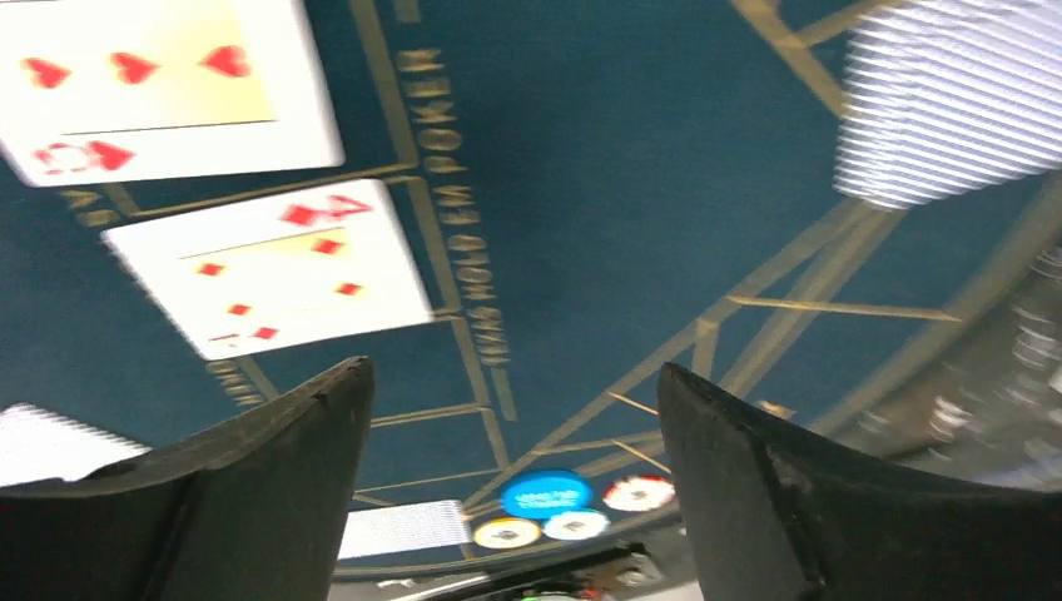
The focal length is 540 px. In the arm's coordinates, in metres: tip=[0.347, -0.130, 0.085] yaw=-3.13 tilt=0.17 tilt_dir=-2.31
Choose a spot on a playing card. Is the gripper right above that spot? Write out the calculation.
Playing card: at (282, 269)
Where the gripper would land: (495, 252)
Offset right in the image ≈ -0.073 m
Offset up in the image ≈ -0.002 m
Image right, in the arm's axes = (cos(yaw), sin(yaw)) = (cos(-3.13), sin(-3.13)) = (-1.000, -0.012)
Image up, in the arm's axes = (-sin(yaw), cos(yaw)) = (0.012, -1.000)
Move = offset right × image right + offset up × image up = -0.073 × (-1.000, -0.012) + (-0.002) × (0.012, -1.000) = (0.073, 0.003) m
New position = tip + move = (0.347, -0.130) + (0.073, 0.003) = (0.420, -0.127) m
Distance to move = √(0.073² + 0.003²) = 0.073 m
Lined up (within 0.02 m)? 0.073 ≥ 0.02, so no
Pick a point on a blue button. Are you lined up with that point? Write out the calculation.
Blue button: at (544, 493)
Where the gripper would land: (495, 252)
Offset right in the image ≈ 0.023 m
Offset up in the image ≈ -0.176 m
Image right, in the arm's axes = (cos(yaw), sin(yaw)) = (cos(-3.13), sin(-3.13)) = (-1.000, -0.012)
Image up, in the arm's axes = (-sin(yaw), cos(yaw)) = (0.012, -1.000)
Move = offset right × image right + offset up × image up = 0.023 × (-1.000, -0.012) + (-0.176) × (0.012, -1.000) = (-0.025, 0.176) m
New position = tip + move = (0.347, -0.130) + (-0.025, 0.176) = (0.322, 0.046) m
Distance to move = √((-0.025)² + 0.176²) = 0.178 m
Lined up (within 0.02 m)? 0.178 ≥ 0.02, so no
